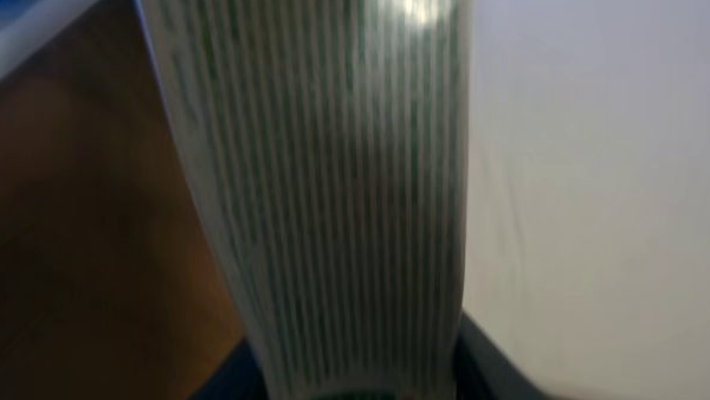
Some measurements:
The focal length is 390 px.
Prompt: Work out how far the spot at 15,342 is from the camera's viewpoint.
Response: About 6.0 inches from the camera.

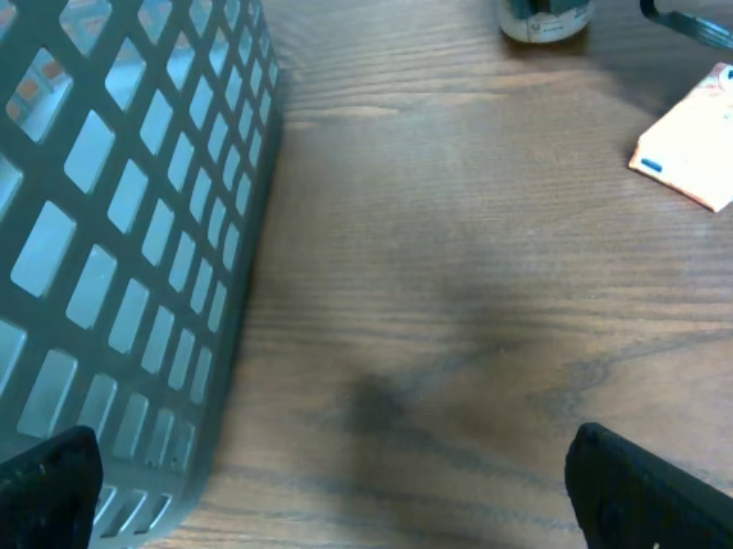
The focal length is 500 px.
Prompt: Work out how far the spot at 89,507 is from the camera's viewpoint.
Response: About 3.5 inches from the camera.

